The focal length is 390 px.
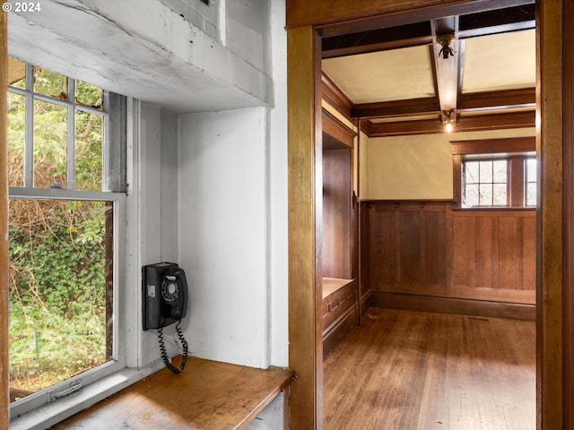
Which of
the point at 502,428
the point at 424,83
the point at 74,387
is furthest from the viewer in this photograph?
the point at 424,83

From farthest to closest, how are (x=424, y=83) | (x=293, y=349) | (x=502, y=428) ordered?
1. (x=424, y=83)
2. (x=502, y=428)
3. (x=293, y=349)

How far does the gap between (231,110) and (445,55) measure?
1570 millimetres

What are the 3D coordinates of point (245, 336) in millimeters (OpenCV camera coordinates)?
(-192, 560, 1807)

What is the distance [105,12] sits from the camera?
954 millimetres

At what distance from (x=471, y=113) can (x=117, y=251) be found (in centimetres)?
485

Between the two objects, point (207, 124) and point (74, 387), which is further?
point (207, 124)

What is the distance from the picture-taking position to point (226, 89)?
1.51 metres

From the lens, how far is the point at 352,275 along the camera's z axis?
480cm

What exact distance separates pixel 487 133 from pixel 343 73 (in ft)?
8.66

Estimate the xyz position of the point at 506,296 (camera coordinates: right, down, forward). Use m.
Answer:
(2.87, 1.07, 5.12)

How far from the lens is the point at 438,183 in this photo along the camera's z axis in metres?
5.47

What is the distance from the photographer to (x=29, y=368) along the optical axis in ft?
4.34

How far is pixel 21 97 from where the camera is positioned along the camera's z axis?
1304mm

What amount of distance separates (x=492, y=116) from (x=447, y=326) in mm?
2766

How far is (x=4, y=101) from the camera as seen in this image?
2.13ft

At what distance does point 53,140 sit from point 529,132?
5.40 m

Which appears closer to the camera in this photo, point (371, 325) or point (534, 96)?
point (534, 96)

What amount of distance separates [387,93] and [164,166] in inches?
126

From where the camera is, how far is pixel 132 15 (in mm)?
1039

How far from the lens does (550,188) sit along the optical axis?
4.42 ft

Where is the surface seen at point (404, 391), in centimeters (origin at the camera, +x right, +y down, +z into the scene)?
(94, 140, 311)
